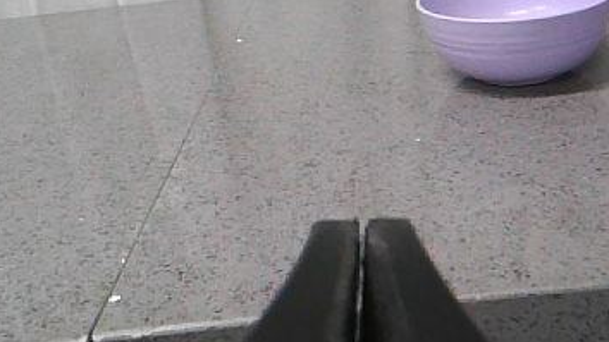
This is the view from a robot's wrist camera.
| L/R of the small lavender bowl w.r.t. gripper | Right |
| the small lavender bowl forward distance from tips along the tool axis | 39.9 centimeters |
